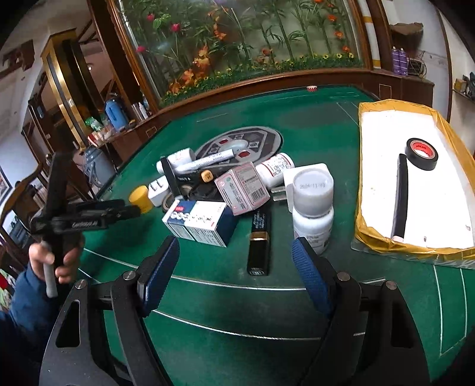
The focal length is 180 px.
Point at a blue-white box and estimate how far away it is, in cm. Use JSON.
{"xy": [199, 223], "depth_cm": 18.3}
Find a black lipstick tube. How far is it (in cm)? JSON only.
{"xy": [260, 240], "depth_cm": 17.0}
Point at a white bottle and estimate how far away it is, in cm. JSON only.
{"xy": [312, 208], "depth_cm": 11.3}
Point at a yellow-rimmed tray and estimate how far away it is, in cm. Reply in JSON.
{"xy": [365, 166], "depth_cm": 19.2}
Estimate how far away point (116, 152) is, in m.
1.617
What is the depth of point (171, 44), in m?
1.020
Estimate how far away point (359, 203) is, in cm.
13.3
